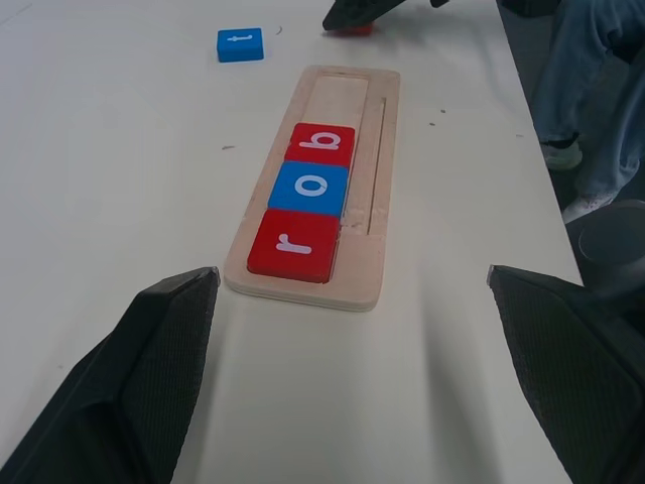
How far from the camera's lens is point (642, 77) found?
0.831 meters

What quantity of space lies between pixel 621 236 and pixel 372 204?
0.245 m

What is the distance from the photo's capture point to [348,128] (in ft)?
0.660

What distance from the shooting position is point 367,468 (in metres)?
0.115

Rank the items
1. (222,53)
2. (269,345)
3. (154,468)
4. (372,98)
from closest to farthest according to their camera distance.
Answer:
(154,468), (269,345), (372,98), (222,53)

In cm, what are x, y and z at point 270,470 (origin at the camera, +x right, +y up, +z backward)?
(-1.5, -6.6, -11.4)

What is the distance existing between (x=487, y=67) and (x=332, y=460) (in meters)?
0.256

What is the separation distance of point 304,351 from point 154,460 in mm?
75

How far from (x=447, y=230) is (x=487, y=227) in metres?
0.018

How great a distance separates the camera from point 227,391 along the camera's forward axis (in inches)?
5.07

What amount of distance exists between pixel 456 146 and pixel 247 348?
14.9 centimetres

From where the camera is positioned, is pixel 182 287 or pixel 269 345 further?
pixel 269 345

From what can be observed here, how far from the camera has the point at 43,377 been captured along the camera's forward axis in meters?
0.132

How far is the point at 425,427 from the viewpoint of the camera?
0.123 meters

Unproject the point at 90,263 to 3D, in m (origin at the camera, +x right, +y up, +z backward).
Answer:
(-0.095, -0.008, -0.161)

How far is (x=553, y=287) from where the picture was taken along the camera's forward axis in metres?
0.080

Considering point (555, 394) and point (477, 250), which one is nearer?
point (555, 394)

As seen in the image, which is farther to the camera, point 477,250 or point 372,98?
point 372,98

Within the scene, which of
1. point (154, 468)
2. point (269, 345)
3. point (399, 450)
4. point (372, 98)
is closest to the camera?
point (154, 468)

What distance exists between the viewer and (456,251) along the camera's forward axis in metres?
0.165

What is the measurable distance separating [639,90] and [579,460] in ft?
3.501

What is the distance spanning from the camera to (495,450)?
11.8cm

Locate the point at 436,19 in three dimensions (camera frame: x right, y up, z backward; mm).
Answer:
(89, 176, -306)
